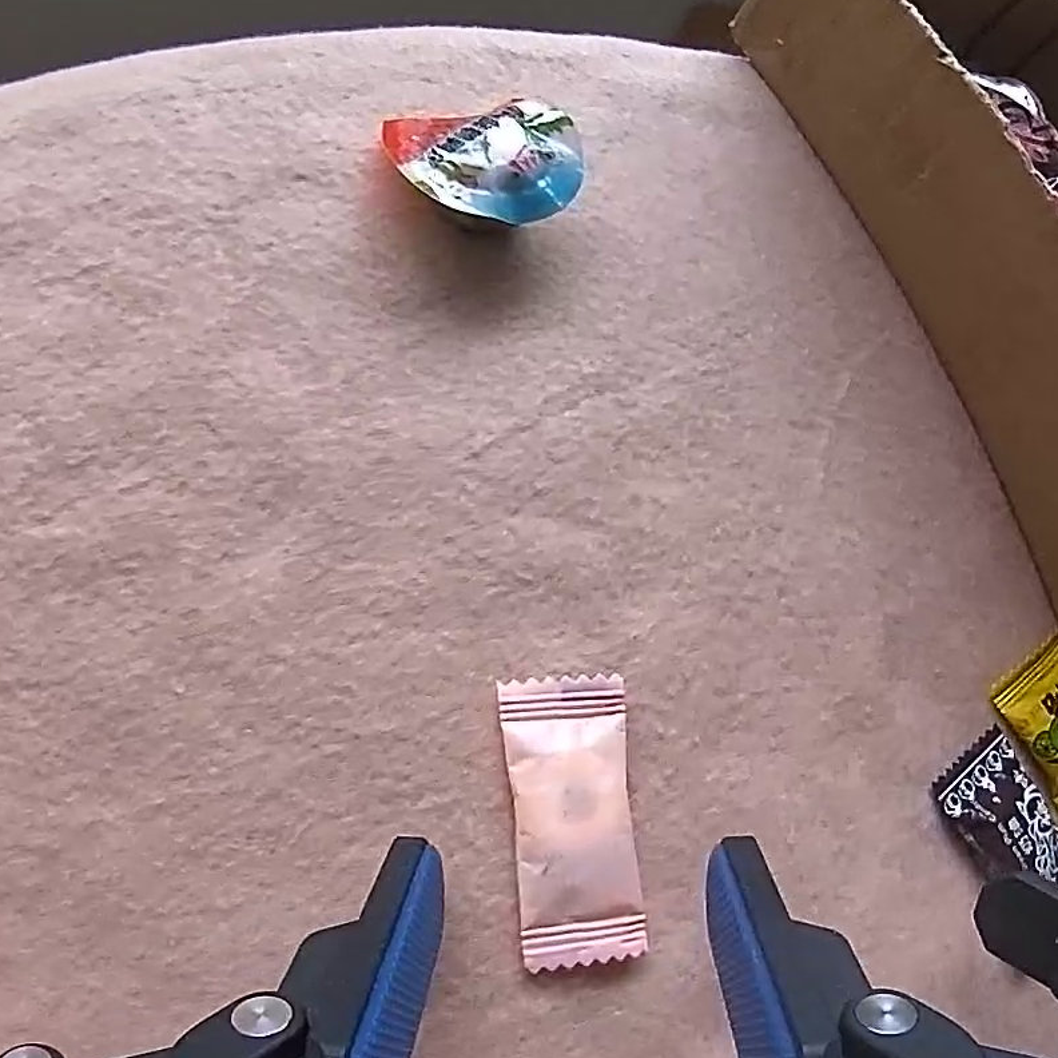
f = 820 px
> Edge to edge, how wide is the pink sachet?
0.8 inches
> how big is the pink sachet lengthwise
2.0 inches
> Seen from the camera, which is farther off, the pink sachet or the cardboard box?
the cardboard box
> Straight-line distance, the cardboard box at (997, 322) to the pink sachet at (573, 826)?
6.1 inches
